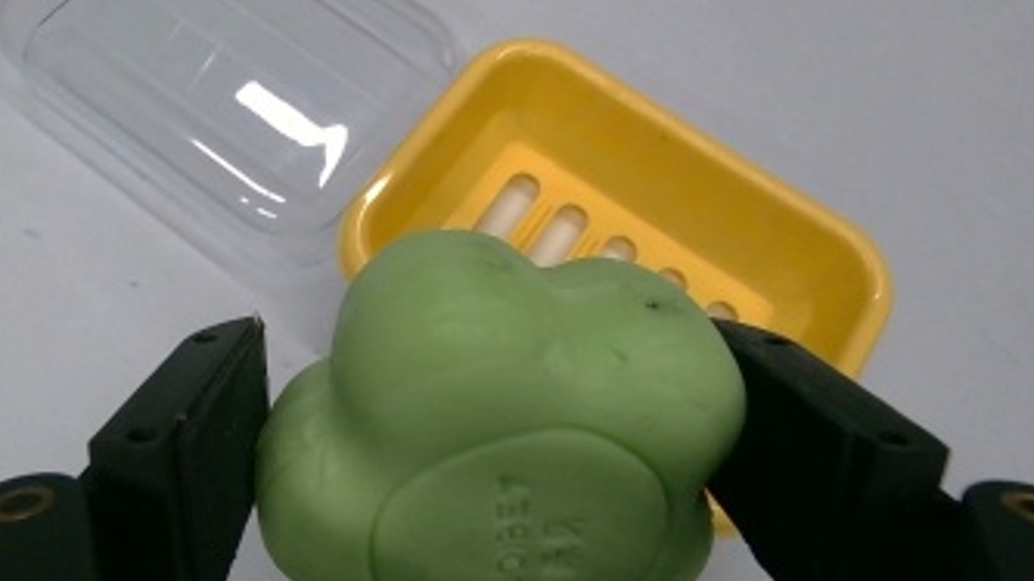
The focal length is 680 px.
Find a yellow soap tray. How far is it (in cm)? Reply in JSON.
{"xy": [544, 160], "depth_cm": 20.7}
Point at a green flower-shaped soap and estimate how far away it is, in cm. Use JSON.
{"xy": [501, 439], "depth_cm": 7.2}
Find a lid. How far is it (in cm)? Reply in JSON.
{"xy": [237, 82], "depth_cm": 22.2}
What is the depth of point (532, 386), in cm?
7.0
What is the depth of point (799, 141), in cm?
22.6
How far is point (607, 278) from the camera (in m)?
0.082
